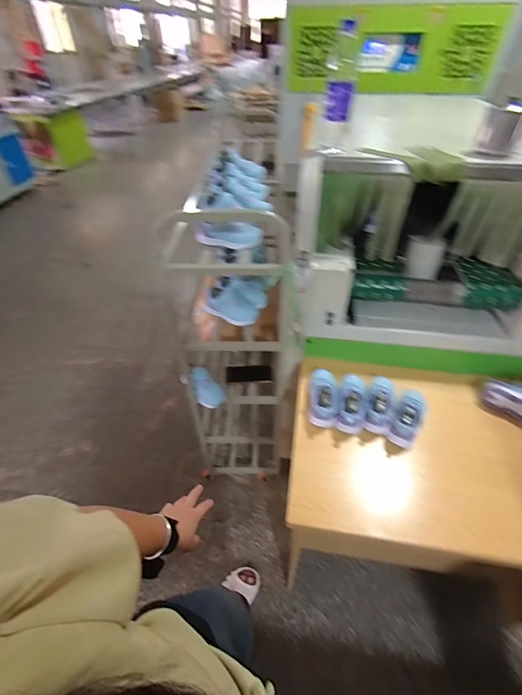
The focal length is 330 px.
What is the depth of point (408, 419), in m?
0.78
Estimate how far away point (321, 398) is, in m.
0.81
